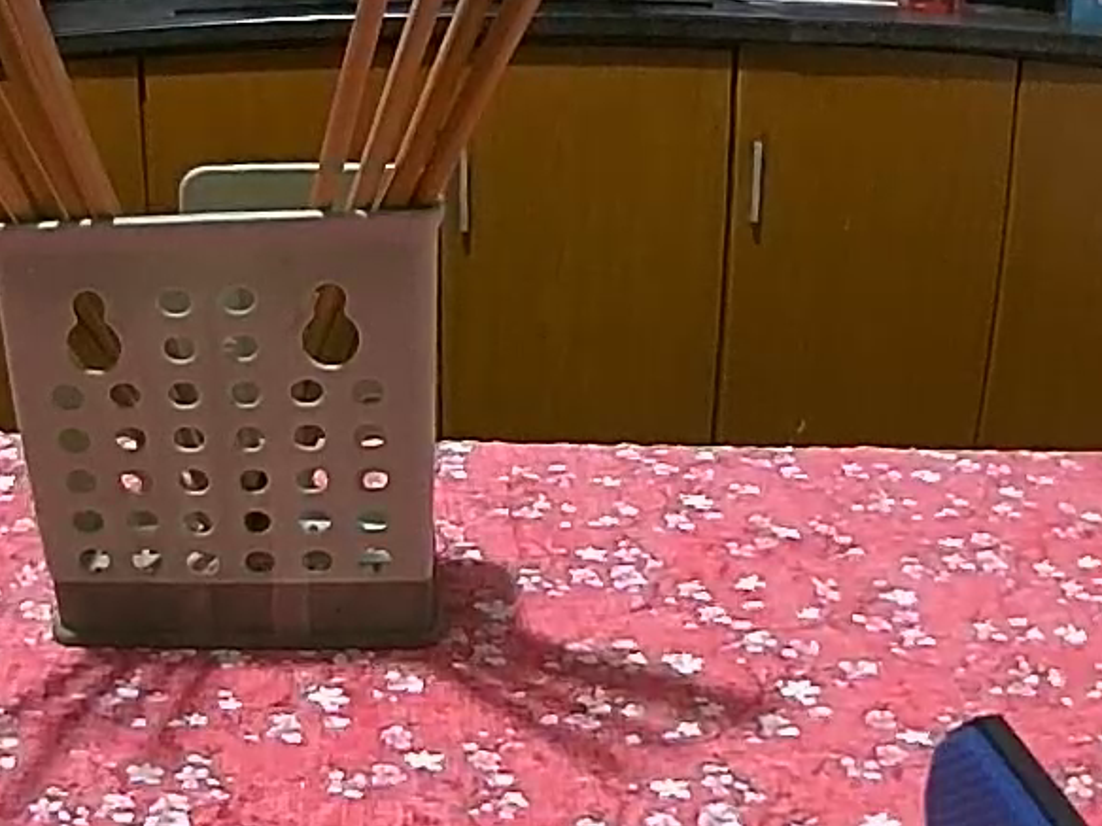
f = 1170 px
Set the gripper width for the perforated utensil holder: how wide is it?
12.7 centimeters.

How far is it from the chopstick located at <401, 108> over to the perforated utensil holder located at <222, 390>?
9.9 centimeters.

